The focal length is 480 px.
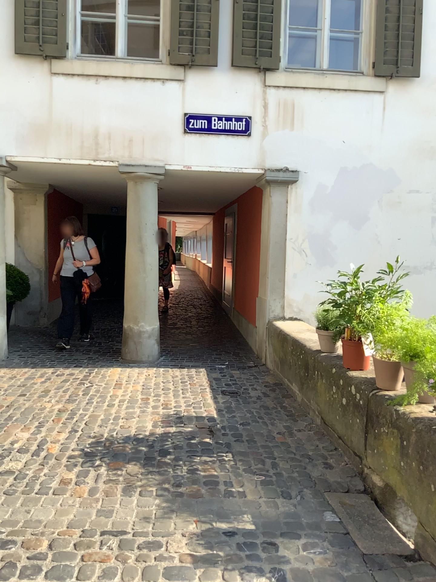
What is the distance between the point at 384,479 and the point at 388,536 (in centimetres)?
35

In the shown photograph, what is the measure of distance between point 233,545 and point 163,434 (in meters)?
1.37

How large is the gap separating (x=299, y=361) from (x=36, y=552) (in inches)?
107

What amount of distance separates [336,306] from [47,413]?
2407 mm

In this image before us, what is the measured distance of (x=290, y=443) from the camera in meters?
3.53

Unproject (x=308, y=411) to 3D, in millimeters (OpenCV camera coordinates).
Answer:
(764, 1037, 4105)

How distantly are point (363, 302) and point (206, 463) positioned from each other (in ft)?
5.00

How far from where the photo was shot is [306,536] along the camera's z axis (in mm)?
2430

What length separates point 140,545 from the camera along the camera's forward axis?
2.27 meters

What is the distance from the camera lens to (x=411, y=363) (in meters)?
2.75

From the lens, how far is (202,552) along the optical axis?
2252 millimetres

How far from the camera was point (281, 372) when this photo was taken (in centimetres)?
500

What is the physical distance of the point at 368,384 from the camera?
3004mm

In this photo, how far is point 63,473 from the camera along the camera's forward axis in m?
2.92

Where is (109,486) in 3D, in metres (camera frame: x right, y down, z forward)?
(-0.63, 1.14, 2.79)

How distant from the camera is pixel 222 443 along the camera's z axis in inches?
137

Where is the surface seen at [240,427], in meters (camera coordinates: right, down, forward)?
(0.17, 1.08, 3.80)
